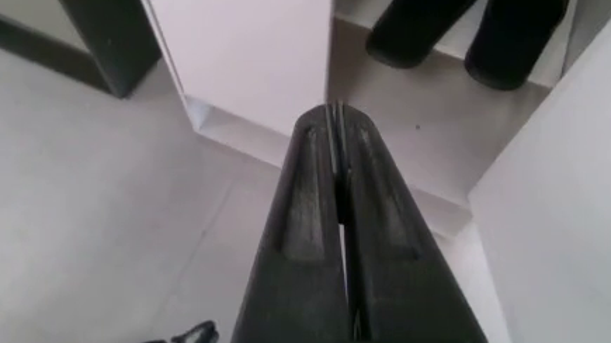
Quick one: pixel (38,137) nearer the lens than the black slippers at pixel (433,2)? no
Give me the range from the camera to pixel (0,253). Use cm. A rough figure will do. about 87 cm
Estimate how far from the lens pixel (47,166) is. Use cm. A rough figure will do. about 94 cm
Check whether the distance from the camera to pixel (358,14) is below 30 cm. no
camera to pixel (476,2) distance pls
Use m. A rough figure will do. about 0.62 m
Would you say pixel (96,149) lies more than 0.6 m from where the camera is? yes
